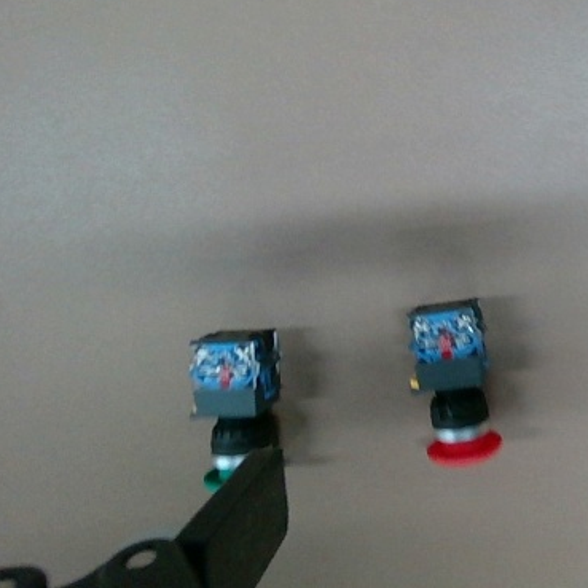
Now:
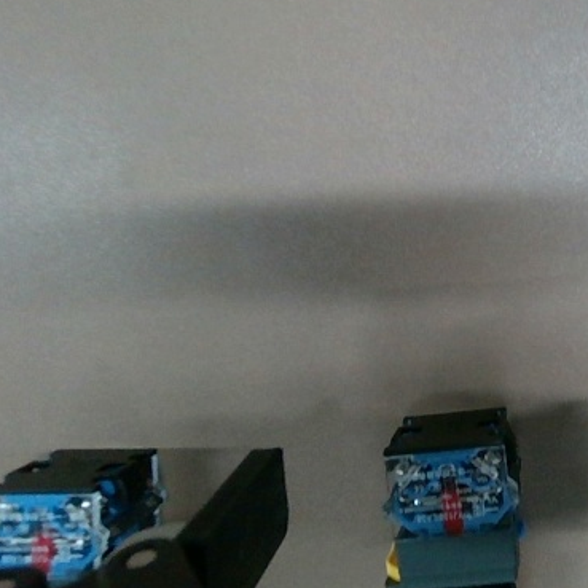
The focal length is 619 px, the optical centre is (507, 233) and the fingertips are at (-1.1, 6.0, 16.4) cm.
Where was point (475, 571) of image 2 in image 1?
[460, 380]
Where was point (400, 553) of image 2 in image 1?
[419, 373]
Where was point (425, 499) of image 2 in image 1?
[430, 341]
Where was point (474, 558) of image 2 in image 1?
[459, 373]
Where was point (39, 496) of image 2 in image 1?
[222, 344]
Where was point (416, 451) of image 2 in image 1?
[424, 314]
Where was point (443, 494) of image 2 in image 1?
[440, 338]
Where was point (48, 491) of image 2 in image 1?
[226, 342]
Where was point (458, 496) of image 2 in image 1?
[448, 338]
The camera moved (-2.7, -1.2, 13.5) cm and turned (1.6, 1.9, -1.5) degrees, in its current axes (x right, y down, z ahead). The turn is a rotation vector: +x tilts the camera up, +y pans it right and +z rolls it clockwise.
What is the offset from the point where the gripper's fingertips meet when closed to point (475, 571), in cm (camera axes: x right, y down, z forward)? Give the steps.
In image 1: (460, 380)
Lens distortion: small
With the camera's turn undone = (460, 380) rotated by (-1.6, -1.9, 1.5) degrees = (435, 397)
Shift in y = 397 - 571 = -174 px
Pixels from centre = 397 - 233 = 164 px
Depth = (focal length × move down - pixels from centre × move ahead) / shift = (619 × (-1.2) - 164 × 13.5) / (-174) = (-742.8 - 2214) / (-174) = -2956.8 / (-174) = 17.0 cm
Right of the camera = (x - centre x) × depth / focal length = (475 - 507) × 17.0 / 619 = -0.9 cm
Down from the camera = (y - centre y) × depth / focal length = (571 - 233) × 17.0 / 619 = 9.3 cm
From the fingertips = (right, down, depth) - fingertips = (-0.9, 9.3, 17.0) - (-1.1, 6.0, 16.4) = (0.2, 3.3, 0.6) cm
If I closed now, would that point be between the fingertips? no
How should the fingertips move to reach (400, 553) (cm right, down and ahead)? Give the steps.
In image 1: (419, 373)
Lens distortion: small
With the camera's turn undone = (419, 373) rotated by (-1.6, -1.9, 1.5) degrees = (393, 389)
Shift in y = 389 - 553 = -164 px
Pixels from centre = 389 - 233 = 156 px
Depth = (focal length × move down - pixels from centre × move ahead) / shift = (619 × (-1.2) - 156 × 13.5) / (-164) = (-742.8 - 2106) / (-164) = -2848.8 / (-164) = 17.4 cm
Right of the camera = (x - centre x) × depth / focal length = (400 - 507) × 17.4 / 619 = -3.0 cm
Down from the camera = (y - centre y) × depth / focal length = (553 - 233) × 17.4 / 619 = 9.0 cm
From the fingertips = (right, down, depth) - fingertips = (-3.0, 9.0, 17.4) - (-1.1, 6.0, 16.4) = (-1.9, 3.0, 1.0) cm
If I closed now, would that point be between the fingertips? no
